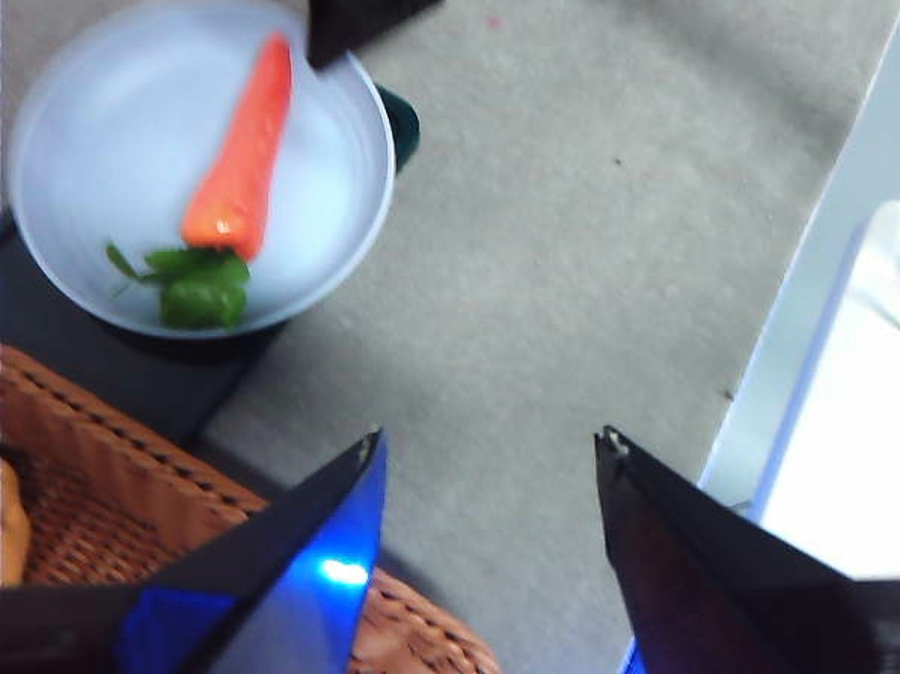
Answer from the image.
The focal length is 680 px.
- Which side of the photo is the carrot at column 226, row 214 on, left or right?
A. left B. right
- A
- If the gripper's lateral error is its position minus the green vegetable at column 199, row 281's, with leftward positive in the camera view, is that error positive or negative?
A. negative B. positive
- A
